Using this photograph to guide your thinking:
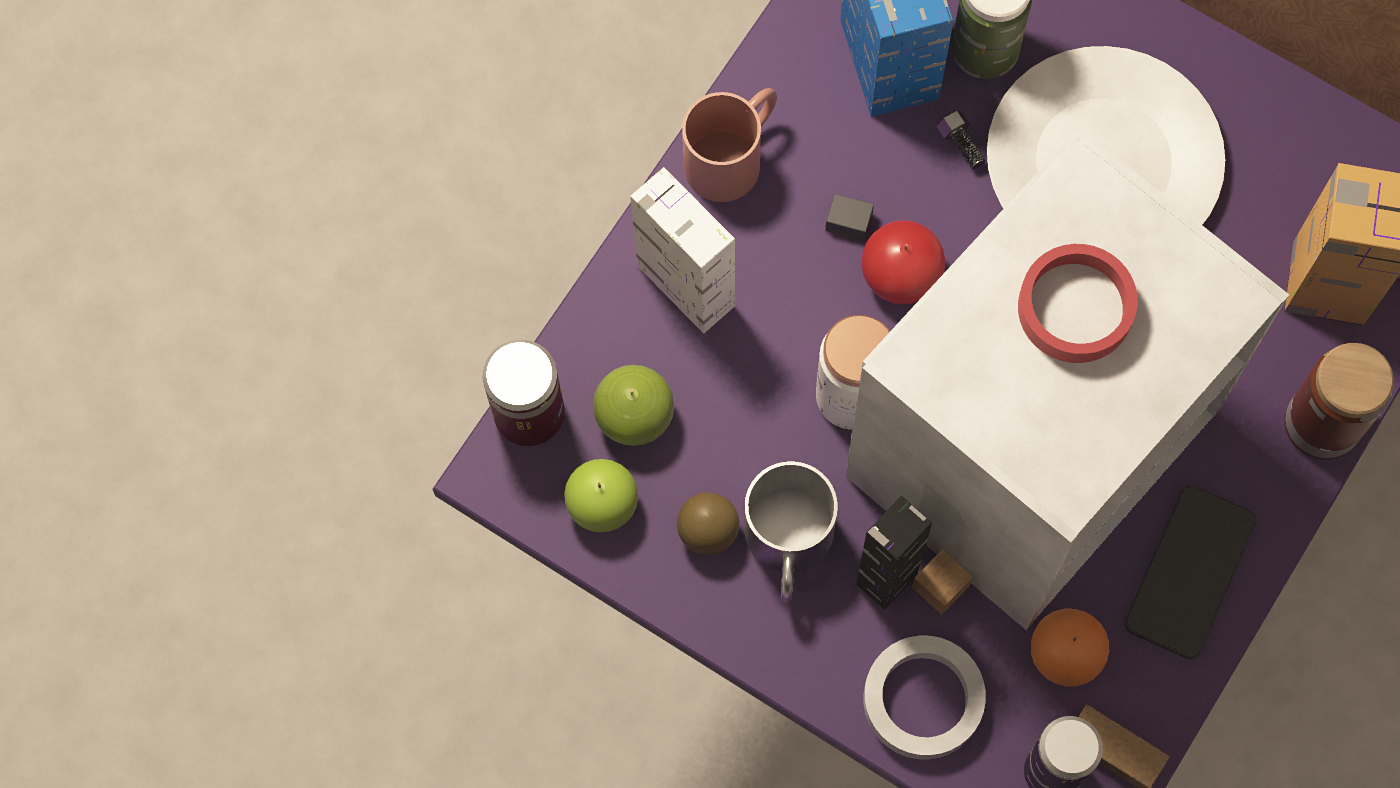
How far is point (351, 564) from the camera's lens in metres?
3.28

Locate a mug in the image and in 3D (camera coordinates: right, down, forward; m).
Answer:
[790,519], at (0.083, 0.115, 2.415)

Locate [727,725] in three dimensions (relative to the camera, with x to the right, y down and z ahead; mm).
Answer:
(33, 403, 3214)

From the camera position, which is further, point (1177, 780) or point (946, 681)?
point (1177, 780)

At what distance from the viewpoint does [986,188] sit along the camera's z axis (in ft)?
8.24

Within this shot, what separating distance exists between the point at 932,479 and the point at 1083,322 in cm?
19.7

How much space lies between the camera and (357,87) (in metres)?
3.47

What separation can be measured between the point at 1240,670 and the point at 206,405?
1328mm

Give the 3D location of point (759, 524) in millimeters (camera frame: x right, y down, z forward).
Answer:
(54, 119, 2414)

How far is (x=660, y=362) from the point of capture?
2.46 metres

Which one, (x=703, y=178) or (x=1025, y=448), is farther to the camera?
(x=703, y=178)

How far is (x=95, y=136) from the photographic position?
345.3 cm

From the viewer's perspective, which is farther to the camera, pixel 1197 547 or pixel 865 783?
pixel 865 783

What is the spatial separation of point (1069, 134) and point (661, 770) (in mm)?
1053

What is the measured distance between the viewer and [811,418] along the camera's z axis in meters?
2.45

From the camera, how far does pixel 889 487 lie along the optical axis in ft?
7.70

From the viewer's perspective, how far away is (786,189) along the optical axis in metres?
2.52

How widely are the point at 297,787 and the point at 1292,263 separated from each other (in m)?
1.40
